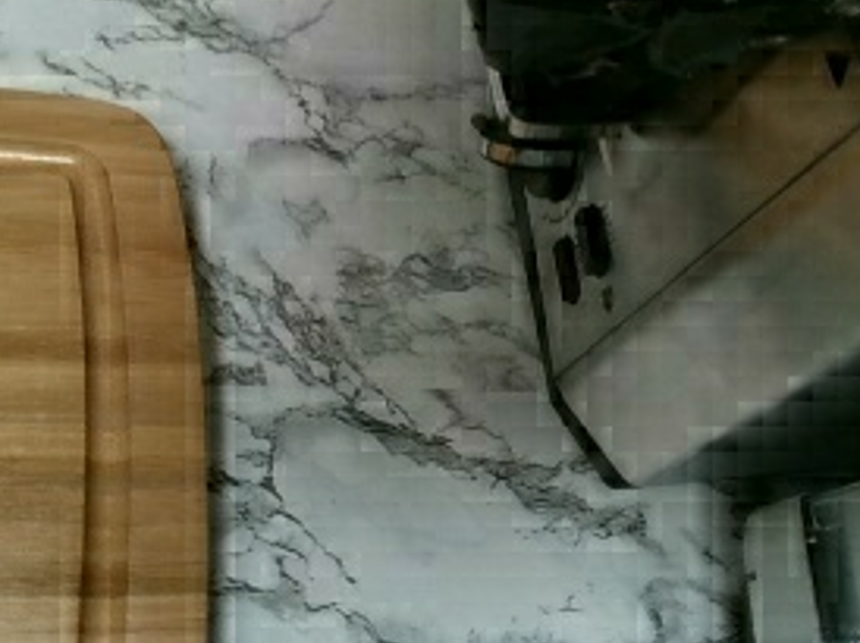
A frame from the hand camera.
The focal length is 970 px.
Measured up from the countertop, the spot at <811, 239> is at 12.3 cm.
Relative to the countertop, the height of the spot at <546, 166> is 5.8 cm.
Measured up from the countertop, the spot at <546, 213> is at 4.1 cm.
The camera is 24.3 cm above the countertop.
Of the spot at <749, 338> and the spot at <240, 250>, the spot at <749, 338> is higher.
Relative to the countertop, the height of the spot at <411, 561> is 0.0 cm.
